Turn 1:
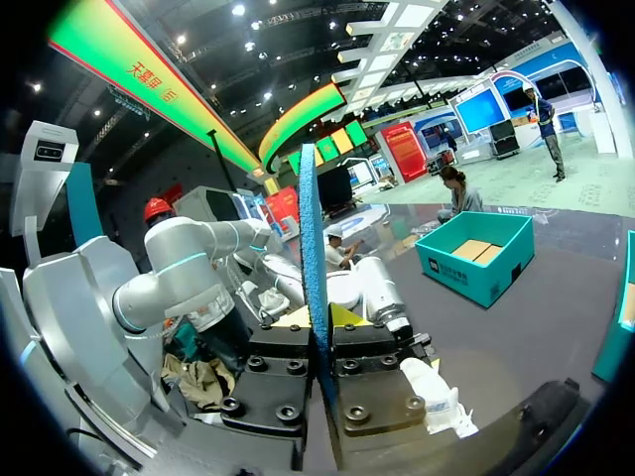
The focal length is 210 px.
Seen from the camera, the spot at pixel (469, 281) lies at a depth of 0.47 m.
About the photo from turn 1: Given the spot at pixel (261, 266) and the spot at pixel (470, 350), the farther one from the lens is the spot at pixel (261, 266).
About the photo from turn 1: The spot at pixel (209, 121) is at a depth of 5.48 m.
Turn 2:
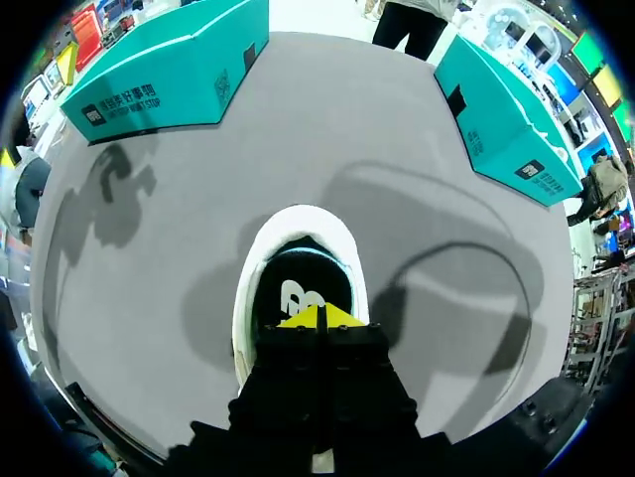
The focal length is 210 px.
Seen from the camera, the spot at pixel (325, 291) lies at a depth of 0.11 m.
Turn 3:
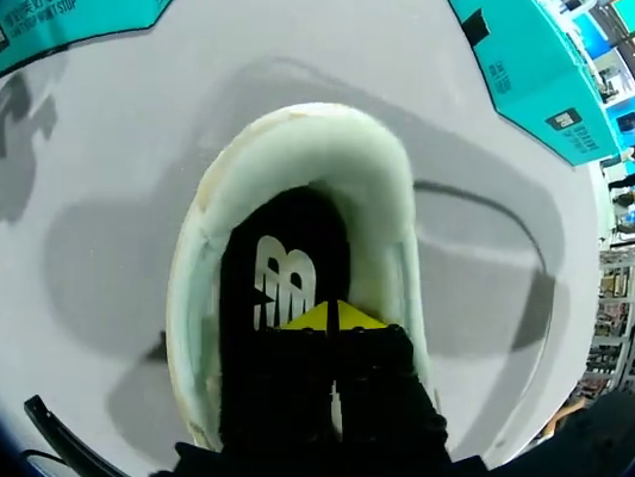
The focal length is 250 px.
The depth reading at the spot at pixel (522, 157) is 0.24 m.
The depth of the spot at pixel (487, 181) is 0.21 m.
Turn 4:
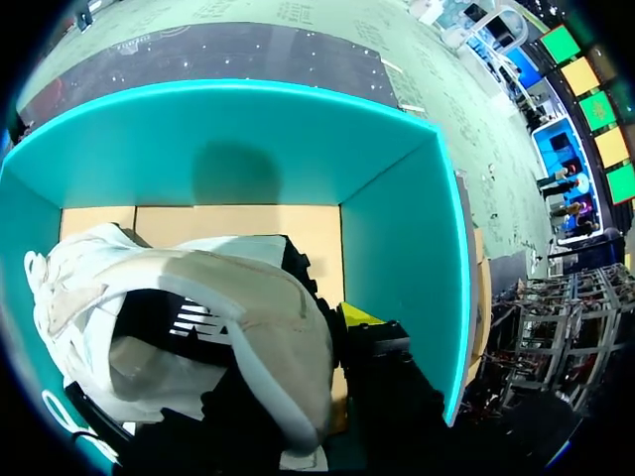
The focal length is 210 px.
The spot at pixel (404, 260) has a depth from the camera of 0.12 m.
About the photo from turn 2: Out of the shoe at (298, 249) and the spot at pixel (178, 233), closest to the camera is the shoe at (298, 249).
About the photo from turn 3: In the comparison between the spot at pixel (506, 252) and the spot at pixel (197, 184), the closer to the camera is the spot at pixel (197, 184).
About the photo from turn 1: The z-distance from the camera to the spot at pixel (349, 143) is 7.86 m.
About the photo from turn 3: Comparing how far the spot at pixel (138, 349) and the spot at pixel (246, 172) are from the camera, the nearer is the spot at pixel (246, 172).
